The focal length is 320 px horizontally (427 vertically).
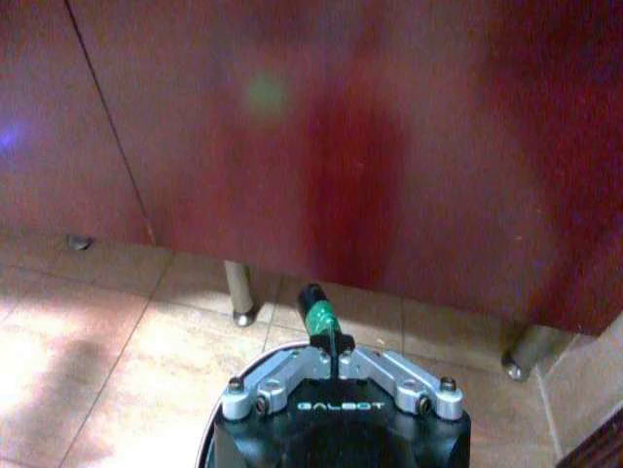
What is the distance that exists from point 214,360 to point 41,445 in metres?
0.31

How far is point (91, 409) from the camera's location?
0.61 meters

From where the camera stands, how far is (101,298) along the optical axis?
2.513 feet

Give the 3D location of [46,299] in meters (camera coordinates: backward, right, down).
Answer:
(-0.758, -0.643, 0.107)

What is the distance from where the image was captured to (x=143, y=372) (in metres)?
0.66

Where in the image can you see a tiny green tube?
[318, 318]

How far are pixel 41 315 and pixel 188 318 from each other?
1.114ft

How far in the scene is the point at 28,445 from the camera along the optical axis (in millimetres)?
577

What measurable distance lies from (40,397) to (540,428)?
987mm

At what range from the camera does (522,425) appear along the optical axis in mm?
621

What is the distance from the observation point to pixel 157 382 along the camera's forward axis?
652 millimetres

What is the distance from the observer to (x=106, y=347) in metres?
0.69

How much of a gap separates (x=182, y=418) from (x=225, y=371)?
10.3 centimetres

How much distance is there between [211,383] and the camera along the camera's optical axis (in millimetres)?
656

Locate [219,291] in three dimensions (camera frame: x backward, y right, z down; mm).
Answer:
(-789, -235, 94)
